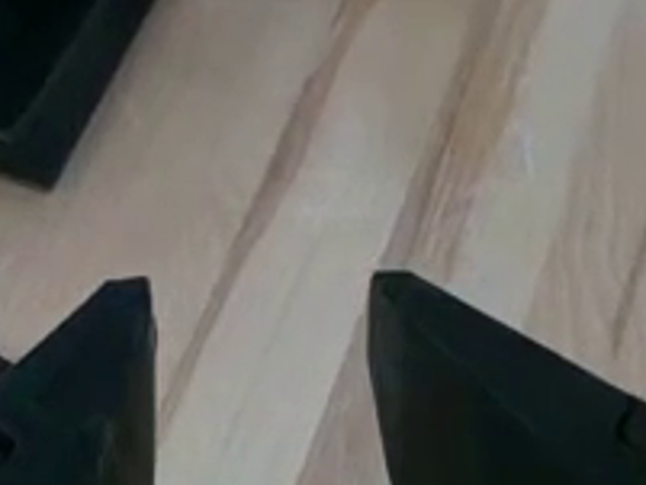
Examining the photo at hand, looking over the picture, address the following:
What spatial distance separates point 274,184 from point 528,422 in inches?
11.15

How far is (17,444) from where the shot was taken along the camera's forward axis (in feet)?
0.224

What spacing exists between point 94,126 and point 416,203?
0.120 meters

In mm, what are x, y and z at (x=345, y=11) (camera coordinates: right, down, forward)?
(7, -86, 386)

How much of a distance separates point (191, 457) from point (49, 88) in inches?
5.09

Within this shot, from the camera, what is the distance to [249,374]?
326 mm

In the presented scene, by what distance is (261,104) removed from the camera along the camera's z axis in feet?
1.218

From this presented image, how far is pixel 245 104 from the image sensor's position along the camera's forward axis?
14.66 inches

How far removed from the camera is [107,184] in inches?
14.23

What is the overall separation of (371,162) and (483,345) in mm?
268

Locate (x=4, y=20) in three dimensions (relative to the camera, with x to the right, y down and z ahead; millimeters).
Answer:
(-125, -87, 391)

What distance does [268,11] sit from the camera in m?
0.390

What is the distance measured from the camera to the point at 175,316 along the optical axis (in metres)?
0.337

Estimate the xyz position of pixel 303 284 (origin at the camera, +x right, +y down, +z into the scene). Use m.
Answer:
(-0.008, 0.013, 0.338)

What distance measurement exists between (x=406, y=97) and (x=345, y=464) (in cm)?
12.8

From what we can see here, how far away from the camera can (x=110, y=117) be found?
0.375 meters

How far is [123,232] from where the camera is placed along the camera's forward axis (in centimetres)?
35.2

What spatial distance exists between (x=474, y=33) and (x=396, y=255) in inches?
3.60
